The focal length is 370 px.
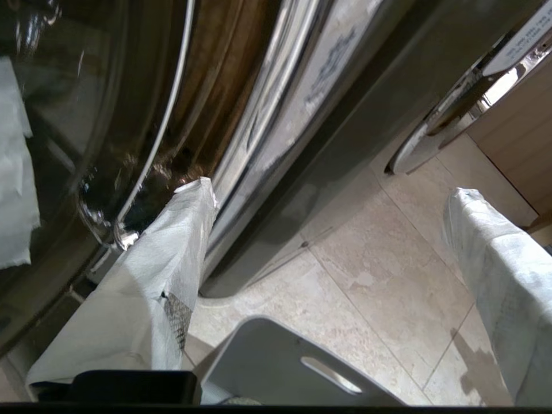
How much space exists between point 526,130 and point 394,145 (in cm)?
115.1

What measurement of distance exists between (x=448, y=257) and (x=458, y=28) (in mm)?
893

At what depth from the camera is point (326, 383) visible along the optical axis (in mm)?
431

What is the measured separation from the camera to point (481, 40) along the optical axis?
0.839 feet

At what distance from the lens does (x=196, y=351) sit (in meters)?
0.611

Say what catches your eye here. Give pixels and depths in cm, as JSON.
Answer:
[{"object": "grey laundry basket", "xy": [275, 356], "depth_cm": 43.3}]

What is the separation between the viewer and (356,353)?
73.8 centimetres

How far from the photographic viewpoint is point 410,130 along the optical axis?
342 mm

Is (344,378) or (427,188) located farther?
(427,188)

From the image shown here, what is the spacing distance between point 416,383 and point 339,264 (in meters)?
0.294

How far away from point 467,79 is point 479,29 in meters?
0.061

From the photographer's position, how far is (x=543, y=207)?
1.291 m

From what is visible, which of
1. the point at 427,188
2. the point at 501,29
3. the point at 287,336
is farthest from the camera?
the point at 427,188

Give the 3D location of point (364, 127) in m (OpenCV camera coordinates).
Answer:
(0.074, -0.066, 0.309)

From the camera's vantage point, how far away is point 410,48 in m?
0.243

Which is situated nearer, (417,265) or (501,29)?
(501,29)

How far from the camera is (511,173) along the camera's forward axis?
1315 mm

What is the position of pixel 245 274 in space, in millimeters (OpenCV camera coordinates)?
(-46, 102, 567)
